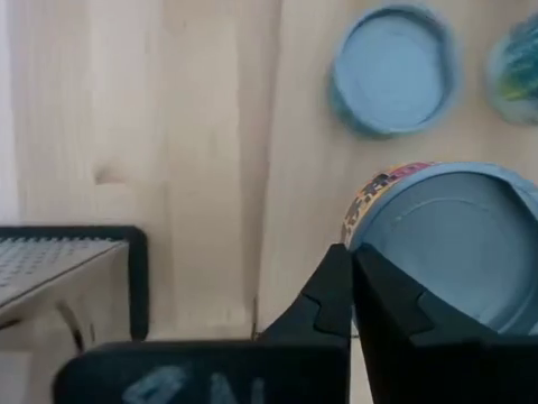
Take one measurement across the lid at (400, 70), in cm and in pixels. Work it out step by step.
Physical size ~ 6.5 cm
Edge pixels: (334, 70), (456, 70)
Size in pixels = 456 - 334 = 122 px
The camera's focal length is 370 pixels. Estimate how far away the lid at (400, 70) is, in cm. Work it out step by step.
Depth = focal length * physical size / size in pixels = 370 * 6.5 / 122 = 19.7 cm
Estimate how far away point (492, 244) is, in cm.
11.4
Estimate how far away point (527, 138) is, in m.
0.241
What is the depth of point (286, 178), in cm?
21.5
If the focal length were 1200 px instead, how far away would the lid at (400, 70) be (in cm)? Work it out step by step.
Depth = focal length * physical size / size in pixels = 1200 * 6.5 / 122 = 63.9 cm
